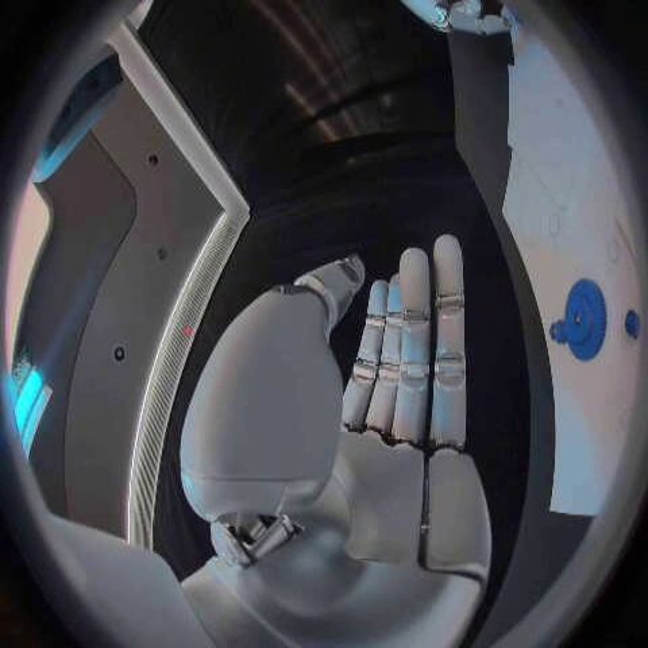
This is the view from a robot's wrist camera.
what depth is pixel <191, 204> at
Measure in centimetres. Looks like 119.0 cm.
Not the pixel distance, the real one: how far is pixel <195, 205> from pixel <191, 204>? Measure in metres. 0.038 m
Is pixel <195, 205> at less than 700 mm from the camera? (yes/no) no
